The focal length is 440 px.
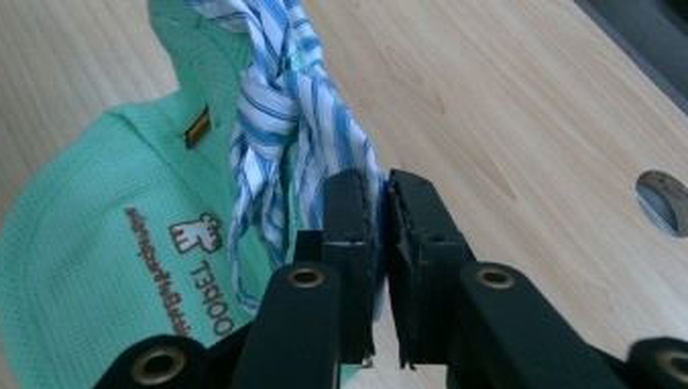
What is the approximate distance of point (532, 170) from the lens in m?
0.284

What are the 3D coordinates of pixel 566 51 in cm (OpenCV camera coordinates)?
(17.2, -11.0, 33.8)

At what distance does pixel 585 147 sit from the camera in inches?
11.91

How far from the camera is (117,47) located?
252 millimetres

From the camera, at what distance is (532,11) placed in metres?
0.349

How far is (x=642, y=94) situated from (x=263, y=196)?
34.2 cm

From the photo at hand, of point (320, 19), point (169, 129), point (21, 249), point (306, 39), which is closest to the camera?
point (306, 39)

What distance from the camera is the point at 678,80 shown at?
1164mm

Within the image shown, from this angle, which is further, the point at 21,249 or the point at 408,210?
the point at 21,249

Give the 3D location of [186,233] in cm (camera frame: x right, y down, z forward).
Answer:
(-7.6, 1.9, 21.3)

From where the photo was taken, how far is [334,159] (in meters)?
0.097

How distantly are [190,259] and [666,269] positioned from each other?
28.1 cm

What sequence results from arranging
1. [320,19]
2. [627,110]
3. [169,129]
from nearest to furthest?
[169,129]
[320,19]
[627,110]

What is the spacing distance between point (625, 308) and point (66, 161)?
1.038 feet

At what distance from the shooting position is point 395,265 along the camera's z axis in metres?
0.088

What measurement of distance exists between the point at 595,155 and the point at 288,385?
12.20 inches

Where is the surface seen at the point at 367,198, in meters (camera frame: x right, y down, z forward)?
(0.005, 0.001, 0.093)

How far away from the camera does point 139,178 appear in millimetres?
218

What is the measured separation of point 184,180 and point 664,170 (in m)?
0.317

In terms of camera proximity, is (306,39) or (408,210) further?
(306,39)

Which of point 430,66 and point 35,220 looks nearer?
point 35,220

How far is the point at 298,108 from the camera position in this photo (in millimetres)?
103

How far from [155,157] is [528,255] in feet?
0.700
